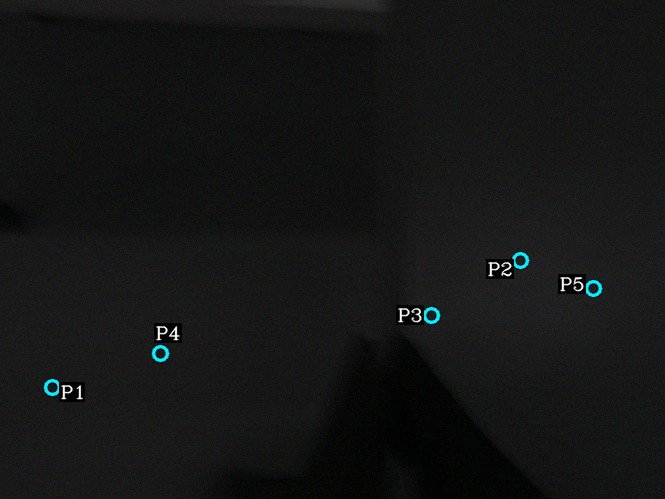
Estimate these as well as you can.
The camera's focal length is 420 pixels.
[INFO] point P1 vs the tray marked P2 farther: Point P1
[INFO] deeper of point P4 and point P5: Point P4
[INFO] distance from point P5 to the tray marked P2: 2.4 cm
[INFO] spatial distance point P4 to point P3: 94.2 cm
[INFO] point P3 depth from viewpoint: 11.0 cm
